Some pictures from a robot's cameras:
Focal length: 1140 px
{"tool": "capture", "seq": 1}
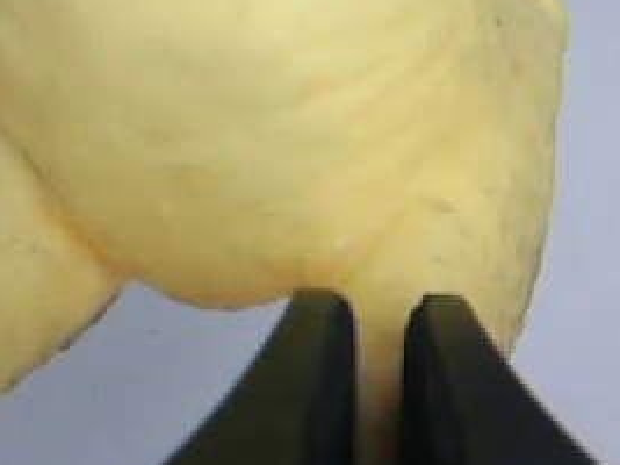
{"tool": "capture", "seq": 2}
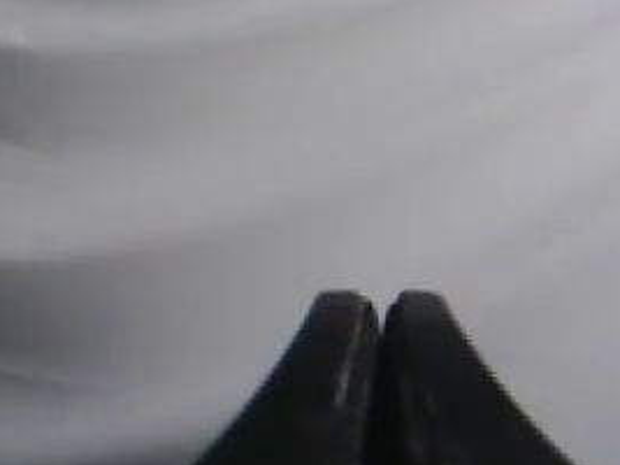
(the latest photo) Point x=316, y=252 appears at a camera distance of 104.4 cm.
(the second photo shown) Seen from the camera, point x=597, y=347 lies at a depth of 91.6 cm.
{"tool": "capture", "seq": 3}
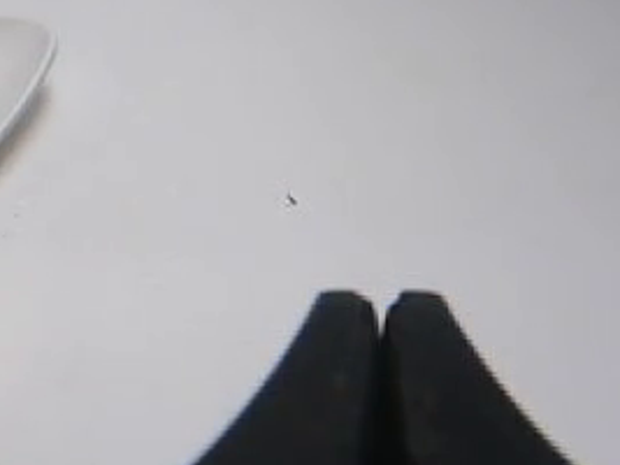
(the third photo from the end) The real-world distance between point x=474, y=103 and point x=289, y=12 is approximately 2.8 cm.
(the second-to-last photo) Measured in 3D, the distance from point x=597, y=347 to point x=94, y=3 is 60.5 cm.
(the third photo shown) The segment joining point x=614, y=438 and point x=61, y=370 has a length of 17.3 cm.
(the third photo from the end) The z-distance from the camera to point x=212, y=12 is 12.2 cm.
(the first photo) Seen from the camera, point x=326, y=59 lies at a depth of 12.5 cm.
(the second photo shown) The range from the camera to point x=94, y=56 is 115.3 cm.
